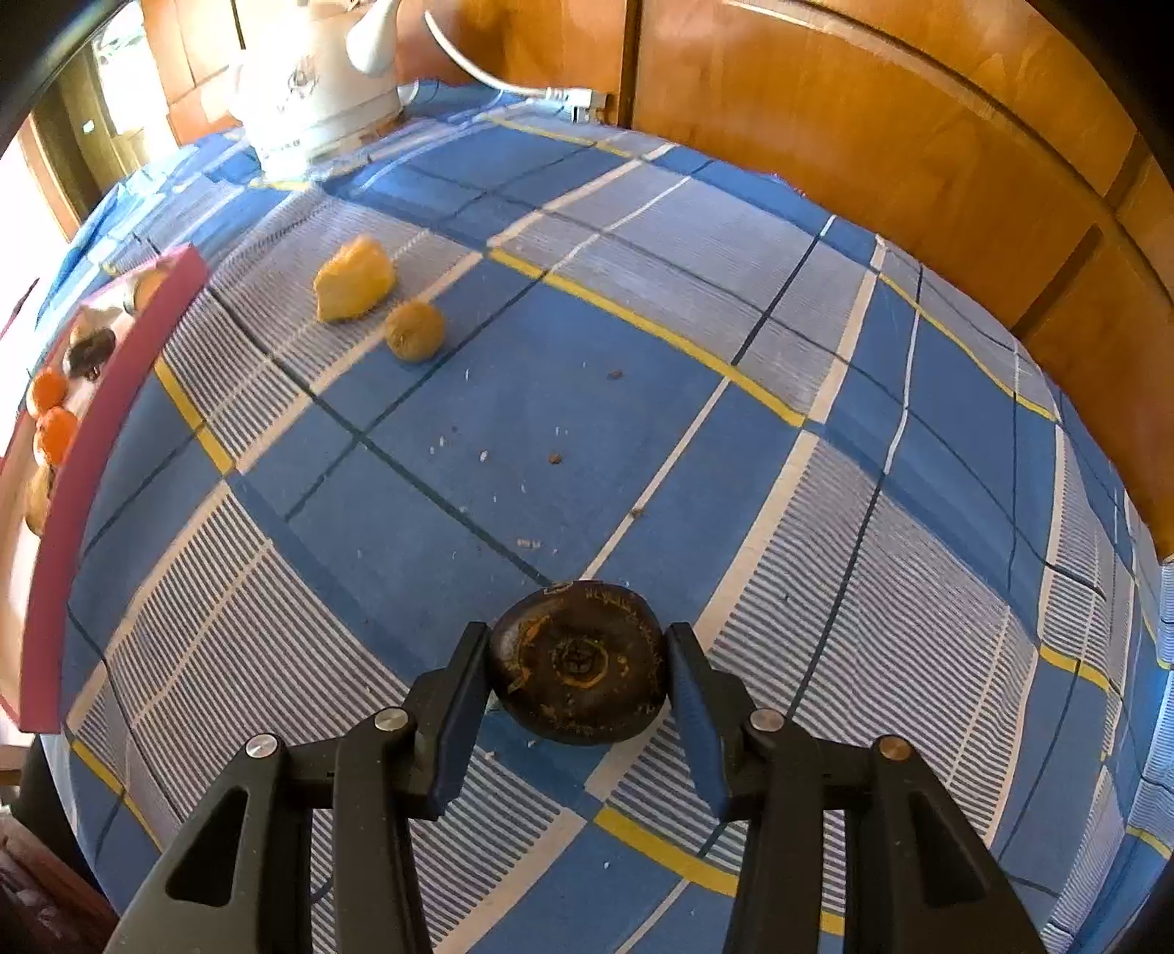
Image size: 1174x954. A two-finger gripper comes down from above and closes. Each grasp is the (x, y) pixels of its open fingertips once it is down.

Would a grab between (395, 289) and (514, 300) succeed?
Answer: No

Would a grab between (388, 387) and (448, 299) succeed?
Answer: Yes

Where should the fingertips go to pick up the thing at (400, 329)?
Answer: [[404, 398], [431, 293]]

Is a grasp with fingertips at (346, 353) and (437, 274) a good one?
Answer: No

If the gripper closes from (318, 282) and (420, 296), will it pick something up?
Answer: Yes

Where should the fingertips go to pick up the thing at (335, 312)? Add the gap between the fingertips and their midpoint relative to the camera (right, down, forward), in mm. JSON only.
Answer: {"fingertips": [[312, 329], [400, 259]], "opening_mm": 55, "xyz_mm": [-101, -100, 170]}

